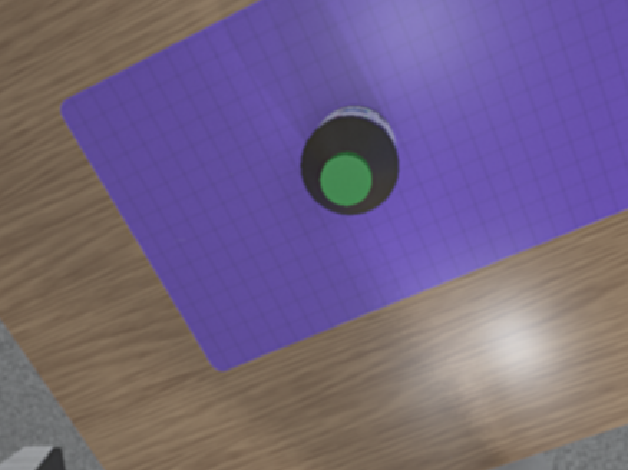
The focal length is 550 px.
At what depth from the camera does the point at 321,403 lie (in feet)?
1.775

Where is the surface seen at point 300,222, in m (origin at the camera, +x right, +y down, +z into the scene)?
(-0.012, -0.011, 0.488)

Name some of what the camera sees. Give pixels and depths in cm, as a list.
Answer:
- bottle [349, 166]: 32.3 cm

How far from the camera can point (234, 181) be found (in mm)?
483

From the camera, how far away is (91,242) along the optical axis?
51.6 cm

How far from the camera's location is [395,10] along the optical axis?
0.427 meters

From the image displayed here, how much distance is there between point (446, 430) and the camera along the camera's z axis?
1.757 feet

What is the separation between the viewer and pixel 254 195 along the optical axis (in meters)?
0.485

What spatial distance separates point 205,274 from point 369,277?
0.149 metres

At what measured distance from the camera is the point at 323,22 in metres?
0.436

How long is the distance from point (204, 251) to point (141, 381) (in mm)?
154

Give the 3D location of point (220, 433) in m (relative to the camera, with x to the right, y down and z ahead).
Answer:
(-0.094, 0.200, 0.564)

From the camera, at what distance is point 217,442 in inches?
22.33
